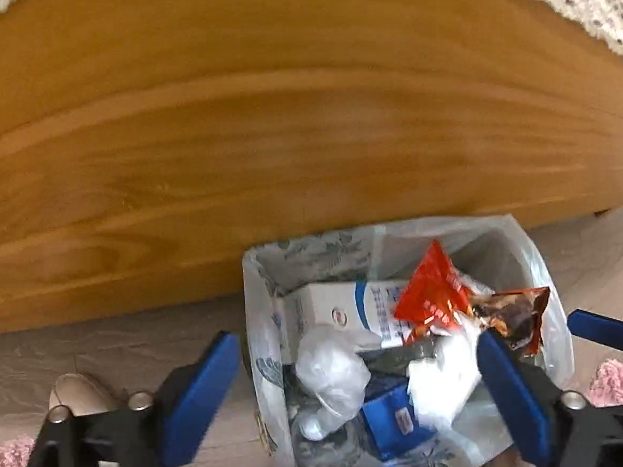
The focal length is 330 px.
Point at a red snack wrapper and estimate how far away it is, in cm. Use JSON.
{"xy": [434, 294], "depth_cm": 30.5}
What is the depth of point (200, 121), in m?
0.12
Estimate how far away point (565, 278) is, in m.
0.56
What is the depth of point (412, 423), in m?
0.25
